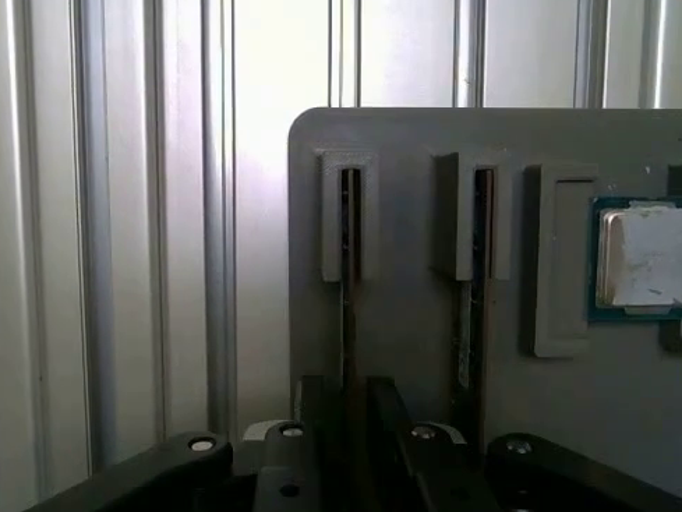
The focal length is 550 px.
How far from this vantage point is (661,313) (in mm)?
171

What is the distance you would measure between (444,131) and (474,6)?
0.042 metres

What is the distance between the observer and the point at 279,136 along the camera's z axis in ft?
0.557

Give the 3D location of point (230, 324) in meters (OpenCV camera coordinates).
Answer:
(-0.036, 0.022, 0.177)

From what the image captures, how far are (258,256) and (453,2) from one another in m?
0.100

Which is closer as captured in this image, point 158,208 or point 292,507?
point 292,507

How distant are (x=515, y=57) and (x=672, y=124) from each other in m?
0.052

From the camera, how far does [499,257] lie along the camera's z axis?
0.152 m

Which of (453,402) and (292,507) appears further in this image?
(453,402)

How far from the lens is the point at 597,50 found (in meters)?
0.178

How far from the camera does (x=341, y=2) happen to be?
0.168 meters

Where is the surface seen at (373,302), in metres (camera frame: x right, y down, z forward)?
(0.010, 0.014, 0.169)

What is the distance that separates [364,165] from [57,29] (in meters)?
0.104

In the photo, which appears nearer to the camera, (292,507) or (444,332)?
(292,507)

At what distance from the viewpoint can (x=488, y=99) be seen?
174mm

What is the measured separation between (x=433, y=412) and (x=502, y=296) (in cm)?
4.2

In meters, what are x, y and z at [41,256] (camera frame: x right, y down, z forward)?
(-0.096, 0.000, 0.169)

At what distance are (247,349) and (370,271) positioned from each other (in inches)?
2.11

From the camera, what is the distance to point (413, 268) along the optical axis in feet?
0.556

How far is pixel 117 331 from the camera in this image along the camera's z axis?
0.174 m

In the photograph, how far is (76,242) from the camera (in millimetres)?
170
